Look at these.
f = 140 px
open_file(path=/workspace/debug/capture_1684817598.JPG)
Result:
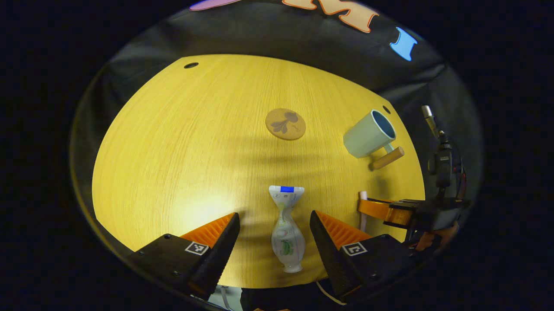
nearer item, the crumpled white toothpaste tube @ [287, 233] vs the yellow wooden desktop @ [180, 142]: crumpled white toothpaste tube
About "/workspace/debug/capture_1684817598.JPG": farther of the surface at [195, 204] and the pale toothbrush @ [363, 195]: pale toothbrush @ [363, 195]
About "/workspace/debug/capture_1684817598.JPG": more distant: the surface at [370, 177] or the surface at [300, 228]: surface at [370, 177]
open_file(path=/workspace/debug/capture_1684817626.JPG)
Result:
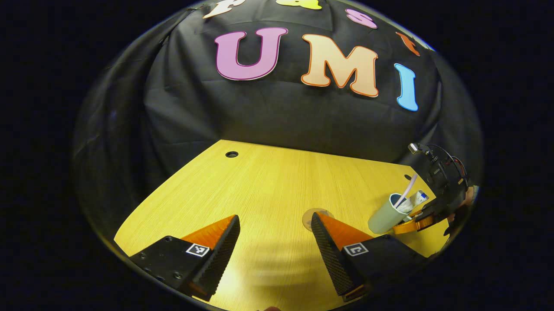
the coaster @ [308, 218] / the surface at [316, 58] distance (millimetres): 616
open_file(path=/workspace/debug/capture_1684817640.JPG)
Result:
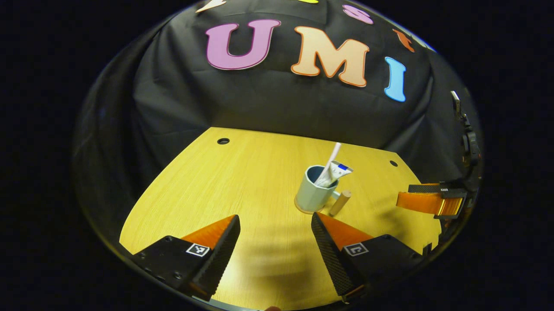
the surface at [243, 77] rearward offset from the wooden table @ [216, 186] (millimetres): 121
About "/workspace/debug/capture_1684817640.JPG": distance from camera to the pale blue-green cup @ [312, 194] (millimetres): 277
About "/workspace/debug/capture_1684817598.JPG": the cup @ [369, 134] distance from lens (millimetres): 209
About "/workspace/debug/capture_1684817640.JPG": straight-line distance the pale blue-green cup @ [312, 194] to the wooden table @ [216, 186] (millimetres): 259
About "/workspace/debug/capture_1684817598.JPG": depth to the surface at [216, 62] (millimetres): 347
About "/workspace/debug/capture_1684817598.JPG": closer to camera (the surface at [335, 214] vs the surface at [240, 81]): surface at [335, 214]
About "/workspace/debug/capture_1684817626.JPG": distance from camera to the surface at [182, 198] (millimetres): 308
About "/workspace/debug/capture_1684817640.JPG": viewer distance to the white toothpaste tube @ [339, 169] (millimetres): 219
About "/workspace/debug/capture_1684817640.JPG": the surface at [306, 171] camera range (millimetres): 293
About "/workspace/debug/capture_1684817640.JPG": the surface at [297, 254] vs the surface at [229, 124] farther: surface at [229, 124]
